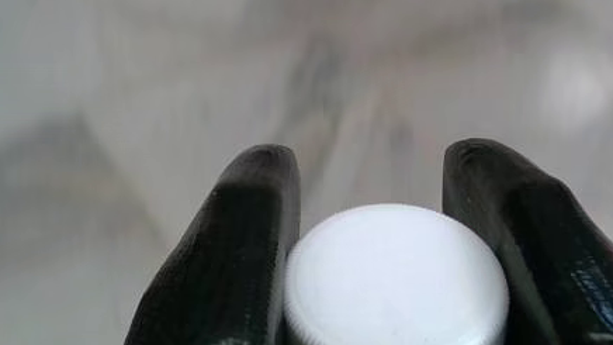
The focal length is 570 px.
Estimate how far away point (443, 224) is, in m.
0.08
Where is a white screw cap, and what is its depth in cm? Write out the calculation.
Pixel: (394, 311)
Endpoints: (287, 321), (503, 338)
Apparent size = √((503 − 287)² + (338 − 321)²) = 217 px
Physical size ≈ 2.5 cm
Distance from the camera = focal length × physical size ÷ apparent size = 570 × 2.5 ÷ 217 = 6.6 cm
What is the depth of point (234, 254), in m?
0.06
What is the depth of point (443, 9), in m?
0.83
